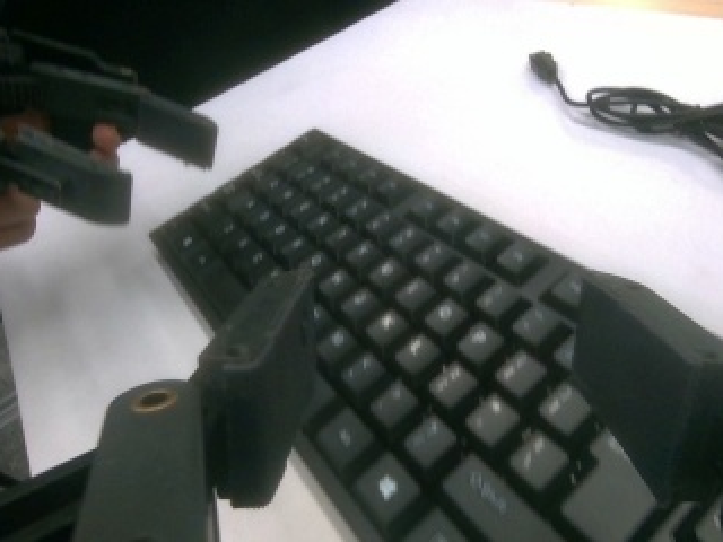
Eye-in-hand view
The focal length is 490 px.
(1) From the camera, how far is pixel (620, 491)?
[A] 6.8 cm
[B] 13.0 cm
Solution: [B]
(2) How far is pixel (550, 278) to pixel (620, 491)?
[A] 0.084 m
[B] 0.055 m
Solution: [A]
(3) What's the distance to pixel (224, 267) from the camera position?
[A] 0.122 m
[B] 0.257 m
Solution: [B]
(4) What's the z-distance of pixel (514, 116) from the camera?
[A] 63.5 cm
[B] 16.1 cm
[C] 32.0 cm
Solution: [C]
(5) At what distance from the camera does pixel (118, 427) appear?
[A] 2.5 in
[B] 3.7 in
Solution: [A]
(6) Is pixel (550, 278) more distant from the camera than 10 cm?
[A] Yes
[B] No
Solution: [A]
